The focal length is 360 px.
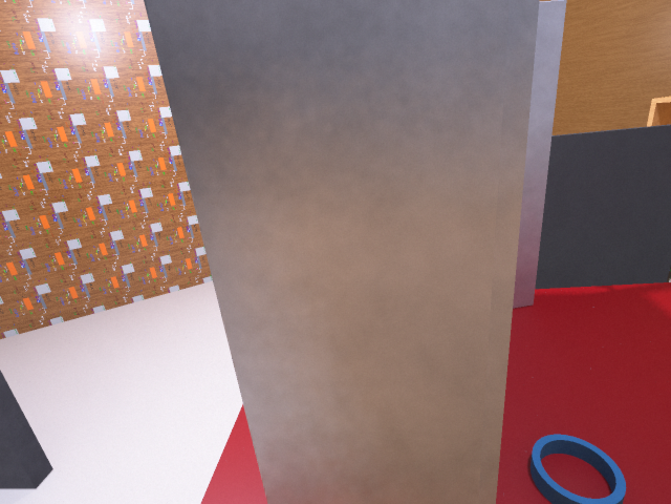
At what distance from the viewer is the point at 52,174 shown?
226.8 centimetres

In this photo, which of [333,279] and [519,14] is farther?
[333,279]

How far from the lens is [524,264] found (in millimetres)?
764

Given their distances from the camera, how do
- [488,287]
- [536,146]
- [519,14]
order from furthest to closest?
[536,146] → [488,287] → [519,14]

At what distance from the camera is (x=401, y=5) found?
0.176 meters

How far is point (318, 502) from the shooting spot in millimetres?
326

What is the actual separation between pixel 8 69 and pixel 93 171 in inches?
26.11

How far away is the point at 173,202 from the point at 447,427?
8.990ft

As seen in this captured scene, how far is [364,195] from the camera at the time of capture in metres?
0.214

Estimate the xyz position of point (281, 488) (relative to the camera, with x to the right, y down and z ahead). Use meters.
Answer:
(-0.050, 0.218, 0.328)

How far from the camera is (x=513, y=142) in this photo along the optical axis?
19.4 cm

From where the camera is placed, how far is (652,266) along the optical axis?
41.28 inches

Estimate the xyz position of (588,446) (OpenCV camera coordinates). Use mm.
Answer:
(320, 246, 449)

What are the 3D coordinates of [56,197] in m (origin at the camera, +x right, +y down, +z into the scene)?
(-1.815, -0.351, 2.307)

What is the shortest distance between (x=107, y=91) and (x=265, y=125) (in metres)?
2.688

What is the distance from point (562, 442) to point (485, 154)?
1.496 feet

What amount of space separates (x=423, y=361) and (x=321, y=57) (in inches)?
8.02

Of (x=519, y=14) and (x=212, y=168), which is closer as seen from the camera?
(x=519, y=14)

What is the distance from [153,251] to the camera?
8.742 feet

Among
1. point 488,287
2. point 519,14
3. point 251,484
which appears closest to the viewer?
point 519,14

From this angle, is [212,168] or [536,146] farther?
[536,146]

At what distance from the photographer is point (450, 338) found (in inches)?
9.46

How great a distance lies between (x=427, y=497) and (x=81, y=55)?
2858mm
